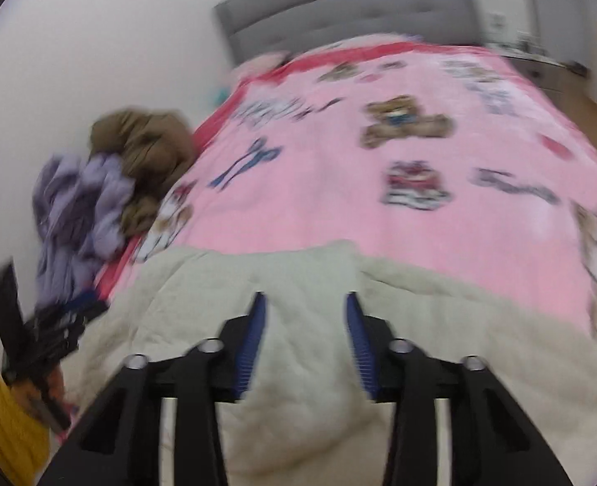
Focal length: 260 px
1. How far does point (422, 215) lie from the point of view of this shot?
It's 29.4 cm away.
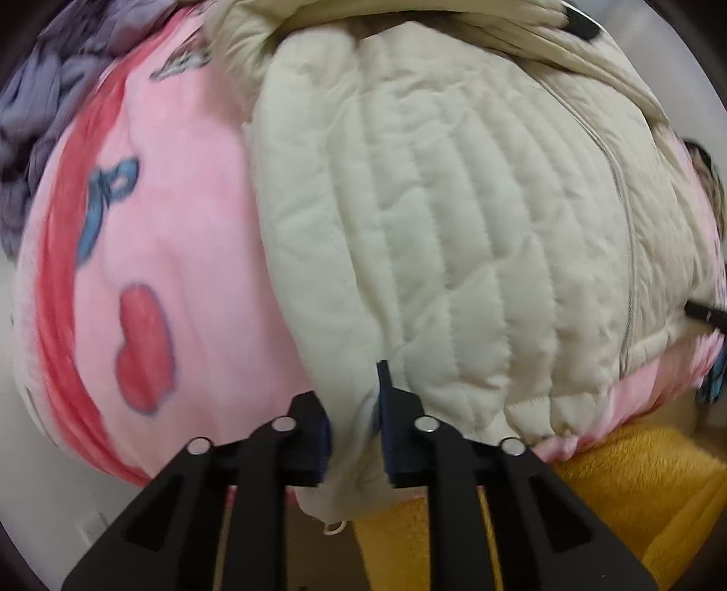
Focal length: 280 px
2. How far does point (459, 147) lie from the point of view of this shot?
It's 12.3 cm away.
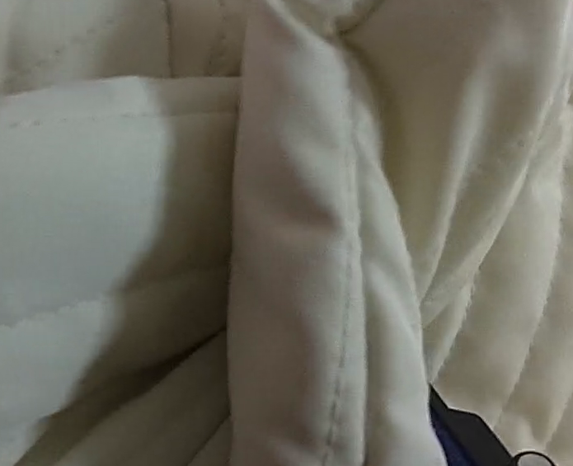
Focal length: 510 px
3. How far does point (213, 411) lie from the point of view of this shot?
It's 8.5 cm away.
